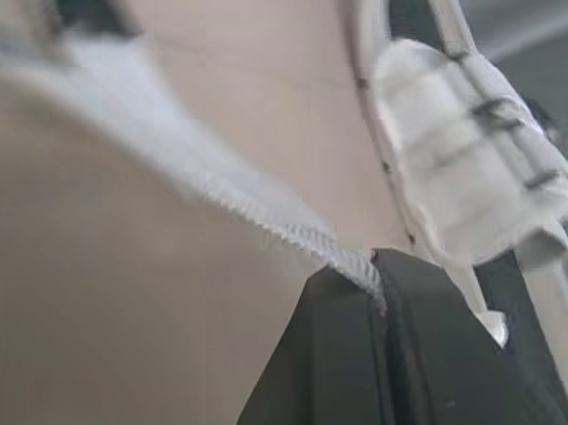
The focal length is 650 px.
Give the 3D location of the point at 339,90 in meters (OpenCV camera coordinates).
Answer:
(0.028, -0.060, 0.318)

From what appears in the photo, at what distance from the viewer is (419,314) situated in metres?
0.071

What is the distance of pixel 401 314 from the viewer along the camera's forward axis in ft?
0.237

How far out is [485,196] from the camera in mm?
291

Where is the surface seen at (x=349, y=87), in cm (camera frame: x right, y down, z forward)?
(3.4, -6.4, 33.0)

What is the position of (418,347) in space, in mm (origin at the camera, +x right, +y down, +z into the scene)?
(14, 14, 66)

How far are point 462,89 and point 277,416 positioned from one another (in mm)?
267

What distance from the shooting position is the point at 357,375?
0.065 m

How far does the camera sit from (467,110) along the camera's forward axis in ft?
0.987

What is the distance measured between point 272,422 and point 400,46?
0.899ft

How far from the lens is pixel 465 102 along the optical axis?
0.302 metres

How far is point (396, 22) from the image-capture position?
0.323 meters

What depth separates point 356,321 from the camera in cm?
7.3

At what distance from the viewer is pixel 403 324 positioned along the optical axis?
0.231 ft
